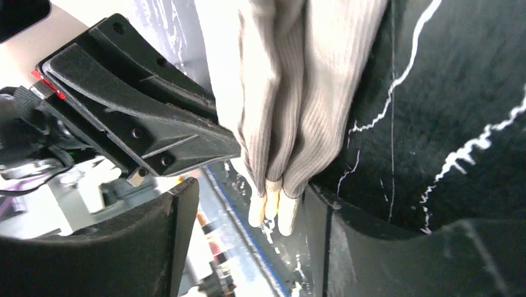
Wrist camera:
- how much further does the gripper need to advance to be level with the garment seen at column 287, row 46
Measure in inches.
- 0.4 inches.
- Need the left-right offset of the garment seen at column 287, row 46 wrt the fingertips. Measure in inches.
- Right: 0.7 inches.
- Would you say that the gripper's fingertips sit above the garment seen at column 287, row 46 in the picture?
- No.
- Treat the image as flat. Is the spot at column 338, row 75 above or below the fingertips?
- Above.
